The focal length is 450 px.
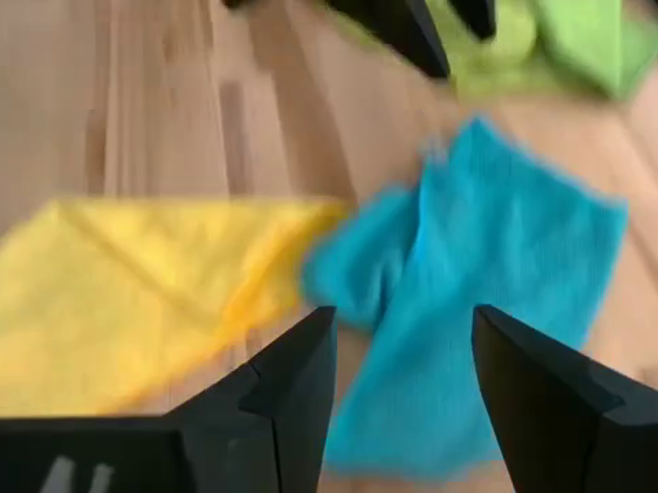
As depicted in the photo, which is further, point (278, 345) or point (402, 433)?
point (402, 433)

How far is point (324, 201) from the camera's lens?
0.314 metres

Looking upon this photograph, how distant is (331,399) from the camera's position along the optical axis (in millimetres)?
95

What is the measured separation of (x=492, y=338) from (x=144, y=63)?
39.3 cm

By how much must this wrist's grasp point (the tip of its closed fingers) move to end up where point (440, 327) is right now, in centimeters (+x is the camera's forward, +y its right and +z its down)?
(15.4, 4.7, 3.0)

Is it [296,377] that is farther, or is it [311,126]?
[311,126]

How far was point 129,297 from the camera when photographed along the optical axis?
29.0 cm

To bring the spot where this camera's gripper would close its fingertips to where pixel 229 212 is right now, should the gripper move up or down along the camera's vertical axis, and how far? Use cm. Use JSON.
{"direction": "up", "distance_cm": 4.2}

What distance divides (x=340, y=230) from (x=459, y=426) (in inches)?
5.49

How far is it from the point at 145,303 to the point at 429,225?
0.187 meters

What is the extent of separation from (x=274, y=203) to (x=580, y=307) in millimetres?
212

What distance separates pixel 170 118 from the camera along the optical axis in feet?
1.173

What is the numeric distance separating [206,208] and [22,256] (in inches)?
4.79

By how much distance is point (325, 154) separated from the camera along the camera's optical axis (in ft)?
1.096

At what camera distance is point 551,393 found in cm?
6.6

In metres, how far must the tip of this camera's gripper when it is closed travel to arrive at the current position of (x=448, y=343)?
0.162

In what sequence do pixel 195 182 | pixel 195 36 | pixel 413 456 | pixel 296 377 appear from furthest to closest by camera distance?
pixel 195 36
pixel 195 182
pixel 413 456
pixel 296 377

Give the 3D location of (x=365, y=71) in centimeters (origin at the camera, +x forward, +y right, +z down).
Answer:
(37.0, 3.1, -14.6)

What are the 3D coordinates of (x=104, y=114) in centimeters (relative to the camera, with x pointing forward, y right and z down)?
(36.2, -17.5, -10.4)

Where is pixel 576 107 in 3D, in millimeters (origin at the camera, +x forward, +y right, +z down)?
(343, 201, -113)

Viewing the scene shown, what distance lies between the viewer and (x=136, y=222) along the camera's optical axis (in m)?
0.315

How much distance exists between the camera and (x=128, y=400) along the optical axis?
0.857 ft

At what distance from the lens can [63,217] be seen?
0.320 meters

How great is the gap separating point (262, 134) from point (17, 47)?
0.785 feet

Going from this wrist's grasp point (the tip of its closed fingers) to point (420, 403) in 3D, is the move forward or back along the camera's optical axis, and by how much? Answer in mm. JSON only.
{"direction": "forward", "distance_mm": 139}

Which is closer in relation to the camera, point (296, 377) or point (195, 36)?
point (296, 377)

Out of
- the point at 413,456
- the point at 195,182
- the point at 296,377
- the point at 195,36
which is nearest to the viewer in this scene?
the point at 296,377
